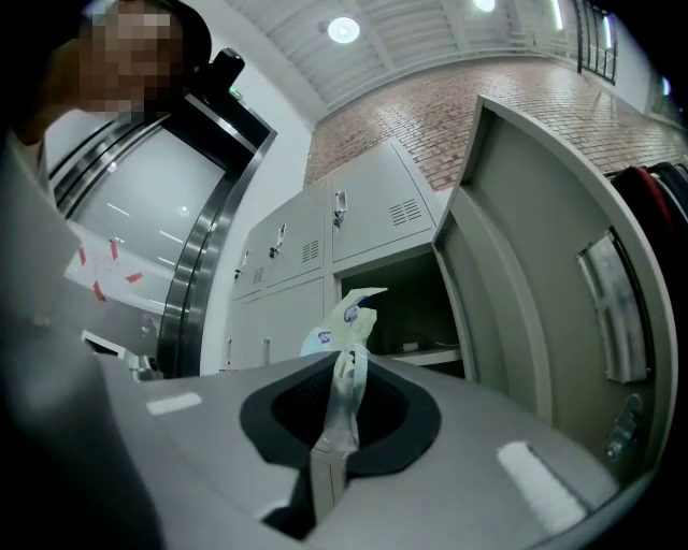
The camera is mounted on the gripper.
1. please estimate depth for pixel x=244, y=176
94.5 centimetres
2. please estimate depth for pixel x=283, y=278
51.4 centimetres
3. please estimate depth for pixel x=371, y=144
127.9 centimetres
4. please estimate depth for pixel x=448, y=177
75.8 centimetres
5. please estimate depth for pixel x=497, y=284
13.7 centimetres
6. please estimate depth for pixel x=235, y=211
84.5 centimetres
